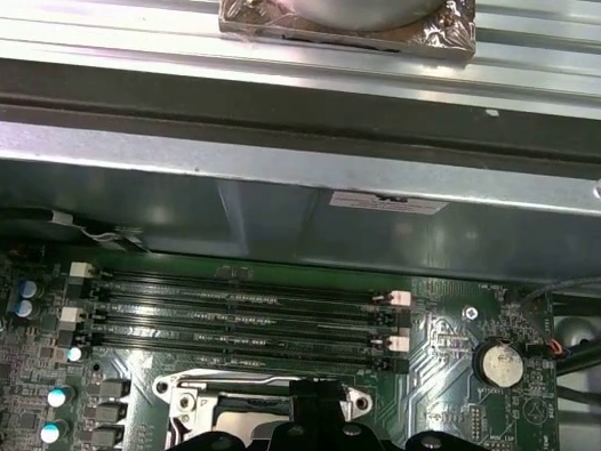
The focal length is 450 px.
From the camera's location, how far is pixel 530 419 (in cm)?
22.1

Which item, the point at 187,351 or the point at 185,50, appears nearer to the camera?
the point at 187,351

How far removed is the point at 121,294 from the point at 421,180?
0.18 meters

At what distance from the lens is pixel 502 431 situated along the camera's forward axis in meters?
0.22

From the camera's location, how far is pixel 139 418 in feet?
0.68

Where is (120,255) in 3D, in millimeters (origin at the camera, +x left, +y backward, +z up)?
(88, -219, -15)

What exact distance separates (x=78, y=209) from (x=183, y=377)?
93mm

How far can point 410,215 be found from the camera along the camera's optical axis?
0.13 m

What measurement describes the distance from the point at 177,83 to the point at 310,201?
0.185 ft

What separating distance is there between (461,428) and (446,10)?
244 millimetres

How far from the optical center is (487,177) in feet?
0.28

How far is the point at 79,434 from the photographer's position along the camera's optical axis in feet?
0.67

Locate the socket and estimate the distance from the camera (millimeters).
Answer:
(192, 399), 206 millimeters

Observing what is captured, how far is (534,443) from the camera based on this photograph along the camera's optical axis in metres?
0.22

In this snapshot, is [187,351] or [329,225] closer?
[329,225]

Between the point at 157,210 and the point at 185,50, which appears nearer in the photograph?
the point at 157,210

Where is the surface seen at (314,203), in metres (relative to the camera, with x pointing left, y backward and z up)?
(-0.004, -0.131, 0.006)

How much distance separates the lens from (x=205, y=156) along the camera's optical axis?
8.0 centimetres
